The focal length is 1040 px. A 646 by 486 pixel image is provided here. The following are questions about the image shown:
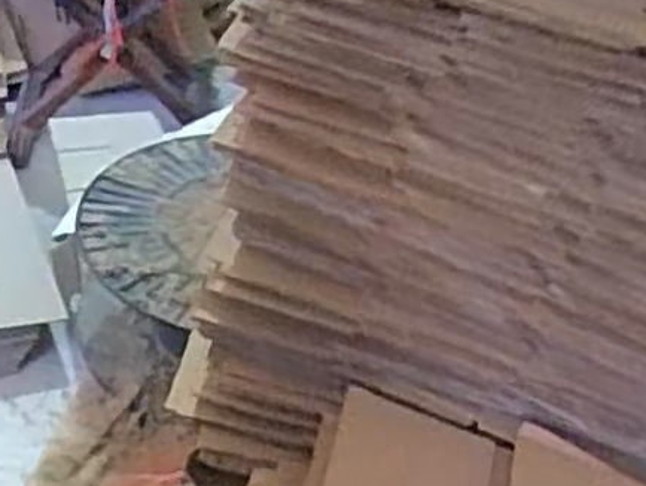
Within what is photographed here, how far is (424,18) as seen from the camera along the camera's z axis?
0.429 meters

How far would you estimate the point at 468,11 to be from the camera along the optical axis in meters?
0.428

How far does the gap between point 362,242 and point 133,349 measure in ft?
1.104

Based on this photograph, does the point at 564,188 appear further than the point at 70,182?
No

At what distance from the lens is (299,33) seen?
446 millimetres

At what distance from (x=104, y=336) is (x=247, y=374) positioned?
275 millimetres

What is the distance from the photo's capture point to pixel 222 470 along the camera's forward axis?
624 mm

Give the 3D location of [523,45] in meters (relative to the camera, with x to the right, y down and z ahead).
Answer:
(0.076, -0.076, 0.427)

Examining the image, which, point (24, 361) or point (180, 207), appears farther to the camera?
point (24, 361)

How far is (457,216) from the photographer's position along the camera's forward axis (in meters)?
0.484

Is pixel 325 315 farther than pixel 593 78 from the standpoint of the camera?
Yes

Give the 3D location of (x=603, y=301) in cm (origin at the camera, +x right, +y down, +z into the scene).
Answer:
(12.1, 2.6, 48.4)

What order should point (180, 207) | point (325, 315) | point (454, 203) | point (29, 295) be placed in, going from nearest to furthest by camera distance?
point (454, 203)
point (325, 315)
point (180, 207)
point (29, 295)

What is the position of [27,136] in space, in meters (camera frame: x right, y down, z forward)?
(-0.432, -0.158, 1.484)

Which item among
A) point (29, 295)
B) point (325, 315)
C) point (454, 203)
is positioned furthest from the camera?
point (29, 295)

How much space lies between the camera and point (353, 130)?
469 millimetres

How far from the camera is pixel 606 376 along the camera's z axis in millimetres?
512

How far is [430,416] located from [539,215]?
0.405 feet

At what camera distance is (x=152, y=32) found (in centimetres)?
140.3

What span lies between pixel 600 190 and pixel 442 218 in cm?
6.8

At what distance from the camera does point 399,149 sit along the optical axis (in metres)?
0.470

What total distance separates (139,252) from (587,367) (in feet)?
1.123

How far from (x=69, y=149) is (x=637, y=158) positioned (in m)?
0.855
